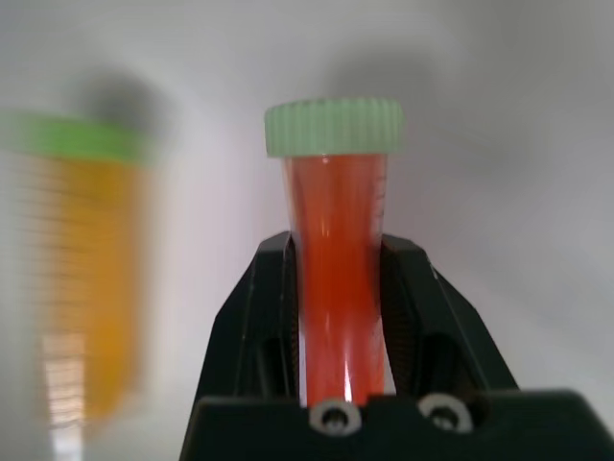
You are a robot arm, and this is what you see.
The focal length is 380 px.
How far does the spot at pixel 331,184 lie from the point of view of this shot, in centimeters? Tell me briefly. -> The spot at pixel 331,184 sits about 8.2 centimetres away.
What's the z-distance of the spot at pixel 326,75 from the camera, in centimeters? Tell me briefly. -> Close to 13.2 centimetres.
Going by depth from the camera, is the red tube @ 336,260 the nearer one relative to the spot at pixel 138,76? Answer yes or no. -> Yes.
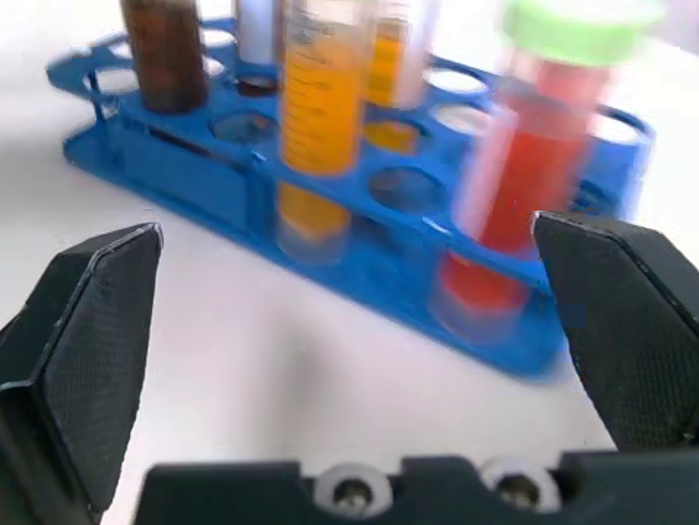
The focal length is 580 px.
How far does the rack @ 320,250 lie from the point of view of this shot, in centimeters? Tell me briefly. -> The rack @ 320,250 sits about 22.2 centimetres away.
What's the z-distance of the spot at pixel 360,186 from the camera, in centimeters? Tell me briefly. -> Close to 19.9 centimetres.
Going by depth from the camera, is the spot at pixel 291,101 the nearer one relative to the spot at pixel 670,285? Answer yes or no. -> No.
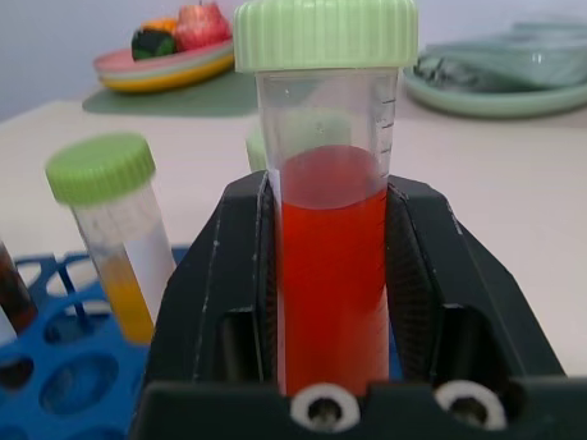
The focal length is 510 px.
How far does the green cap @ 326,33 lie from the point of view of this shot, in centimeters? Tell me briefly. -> The green cap @ 326,33 sits about 7.5 centimetres away.
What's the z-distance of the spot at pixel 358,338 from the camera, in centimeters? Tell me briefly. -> Close to 10.1 centimetres.
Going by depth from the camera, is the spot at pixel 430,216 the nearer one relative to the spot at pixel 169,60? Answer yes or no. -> Yes.
